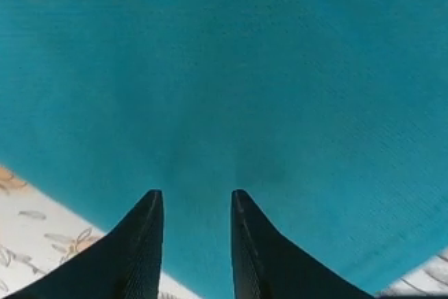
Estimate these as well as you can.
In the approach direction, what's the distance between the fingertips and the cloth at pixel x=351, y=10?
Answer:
I'd say 30 mm.
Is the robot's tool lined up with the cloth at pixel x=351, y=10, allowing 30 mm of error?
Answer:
nope
